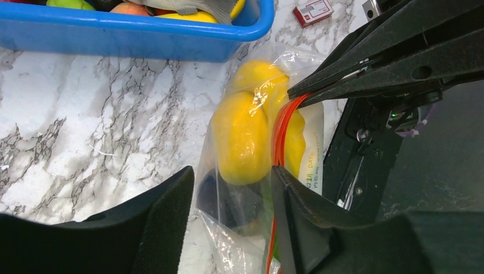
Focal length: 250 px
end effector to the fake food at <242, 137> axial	5.0 centimeters.
